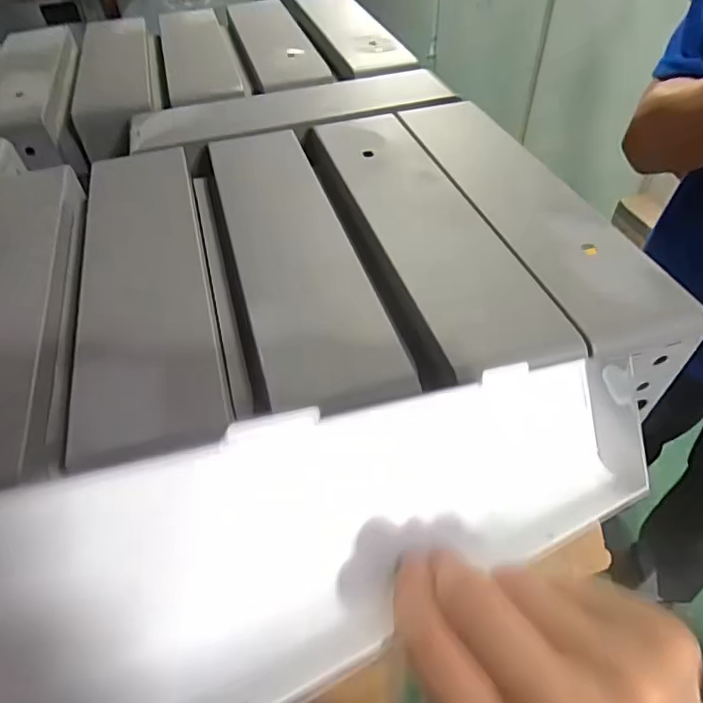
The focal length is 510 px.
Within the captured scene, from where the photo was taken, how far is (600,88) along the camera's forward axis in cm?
206.4

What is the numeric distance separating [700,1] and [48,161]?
85.5 cm

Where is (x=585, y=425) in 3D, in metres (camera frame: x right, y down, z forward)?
(0.136, 0.043, 0.295)

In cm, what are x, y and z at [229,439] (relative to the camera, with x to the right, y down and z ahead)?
(-3.9, 2.8, 16.1)

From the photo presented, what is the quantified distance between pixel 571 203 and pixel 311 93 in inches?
17.01

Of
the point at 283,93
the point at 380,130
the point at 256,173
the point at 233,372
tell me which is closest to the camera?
the point at 233,372

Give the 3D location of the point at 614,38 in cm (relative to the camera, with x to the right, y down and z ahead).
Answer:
(100.3, -119.9, 194.9)

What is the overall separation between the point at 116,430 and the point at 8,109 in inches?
25.91

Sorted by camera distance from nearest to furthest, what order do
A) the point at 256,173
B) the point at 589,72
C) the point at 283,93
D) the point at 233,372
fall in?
the point at 233,372 → the point at 256,173 → the point at 283,93 → the point at 589,72

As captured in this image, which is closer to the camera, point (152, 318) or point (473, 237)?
point (152, 318)

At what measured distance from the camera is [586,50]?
2096mm

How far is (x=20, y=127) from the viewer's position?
28.45 inches

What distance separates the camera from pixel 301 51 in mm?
834

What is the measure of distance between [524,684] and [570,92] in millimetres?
2591

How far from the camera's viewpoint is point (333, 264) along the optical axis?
1.476ft

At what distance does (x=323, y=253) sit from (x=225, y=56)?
519mm

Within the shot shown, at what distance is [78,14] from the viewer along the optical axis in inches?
72.03

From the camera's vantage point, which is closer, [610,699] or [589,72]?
[610,699]

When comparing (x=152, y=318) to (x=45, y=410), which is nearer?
(x=45, y=410)

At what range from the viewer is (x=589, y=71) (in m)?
2.113

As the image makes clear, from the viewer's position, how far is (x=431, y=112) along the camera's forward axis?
0.671 metres

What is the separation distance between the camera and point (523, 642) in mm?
146

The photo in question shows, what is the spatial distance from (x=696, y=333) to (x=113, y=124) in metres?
0.769
